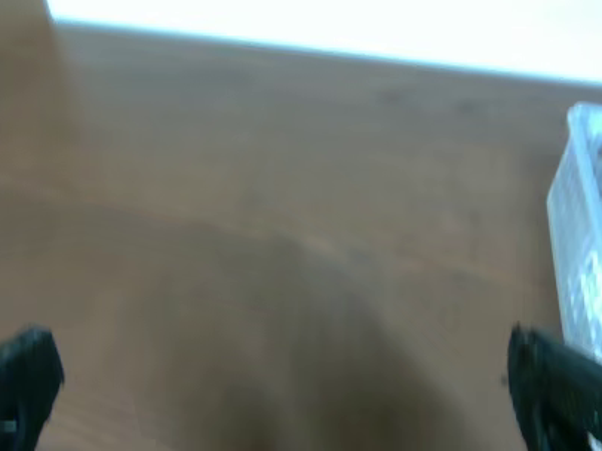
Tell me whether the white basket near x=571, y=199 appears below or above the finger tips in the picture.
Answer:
above
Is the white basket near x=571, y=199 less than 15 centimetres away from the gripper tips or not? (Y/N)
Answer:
N
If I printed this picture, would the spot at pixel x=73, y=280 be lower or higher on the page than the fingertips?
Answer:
higher
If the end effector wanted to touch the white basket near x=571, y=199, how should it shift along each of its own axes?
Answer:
right by 21.3 centimetres, then down by 9.0 centimetres, then forward by 23.7 centimetres
